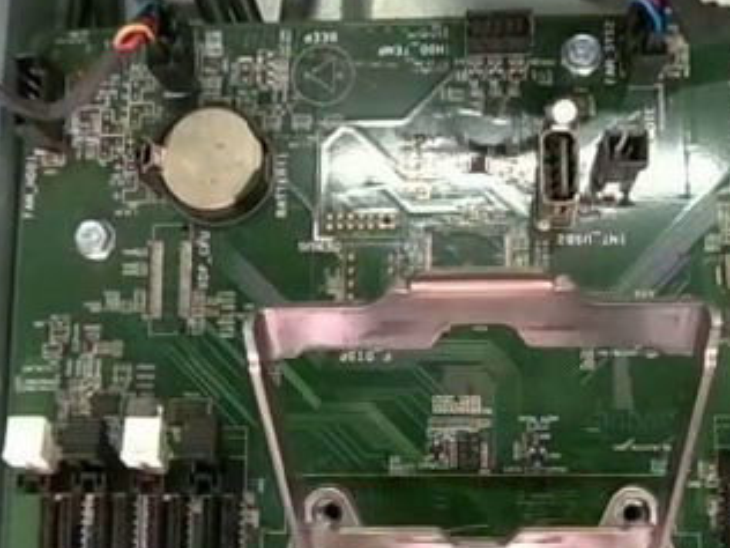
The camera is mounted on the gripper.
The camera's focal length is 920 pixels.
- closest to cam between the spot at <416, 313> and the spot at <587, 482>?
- The spot at <416, 313>.
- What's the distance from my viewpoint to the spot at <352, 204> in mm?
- 179 mm.
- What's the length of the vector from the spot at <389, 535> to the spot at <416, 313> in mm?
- 59 mm.
